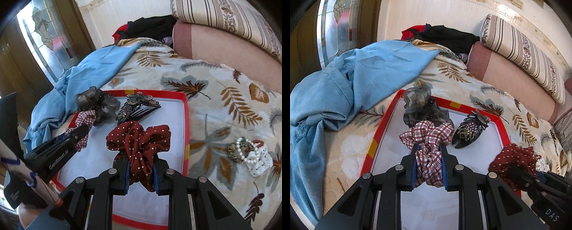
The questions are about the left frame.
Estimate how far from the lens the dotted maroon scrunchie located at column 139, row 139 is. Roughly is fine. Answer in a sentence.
As far as I can tell, the dotted maroon scrunchie located at column 139, row 139 is 106mm from the camera.
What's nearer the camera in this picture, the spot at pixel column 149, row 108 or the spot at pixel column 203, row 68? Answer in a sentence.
Between the spot at pixel column 149, row 108 and the spot at pixel column 203, row 68, the one that comes first in depth is the spot at pixel column 149, row 108.
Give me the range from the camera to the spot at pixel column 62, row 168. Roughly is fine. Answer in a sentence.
Seen from the camera, the spot at pixel column 62, row 168 lies at a depth of 196mm.
